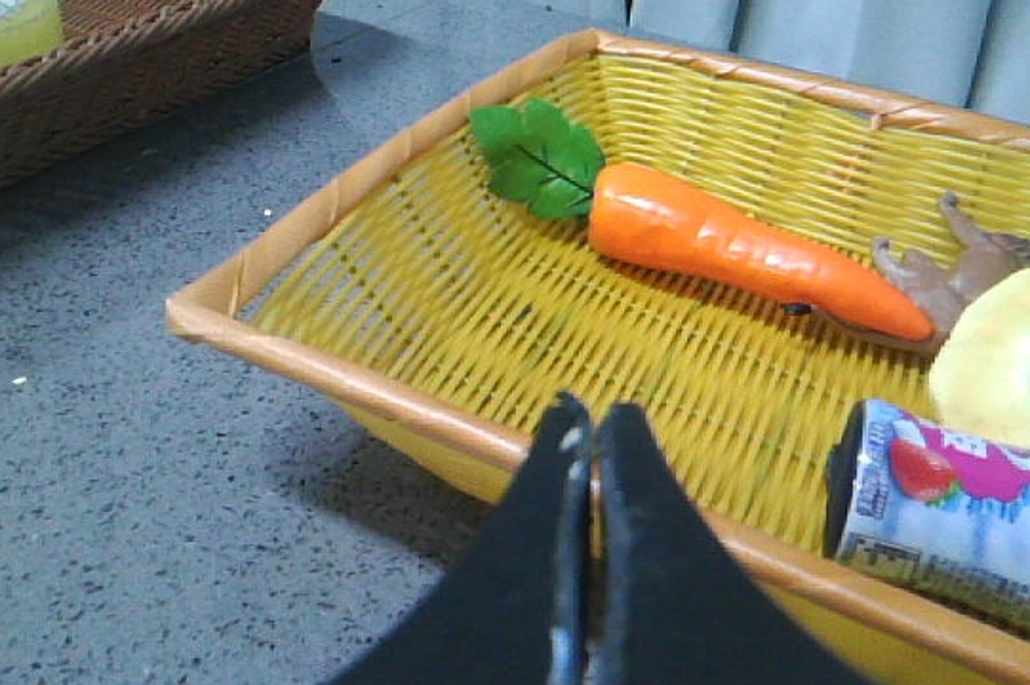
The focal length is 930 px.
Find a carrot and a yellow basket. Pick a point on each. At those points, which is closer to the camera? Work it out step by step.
Carrot: at (650, 217), depth: about 37.2 cm
Yellow basket: at (408, 293), depth: about 32.7 cm
Comparison: 32.7 < 37.2
Answer: yellow basket
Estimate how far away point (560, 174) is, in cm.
39.5
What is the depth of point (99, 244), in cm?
38.1
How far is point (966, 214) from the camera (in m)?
0.408
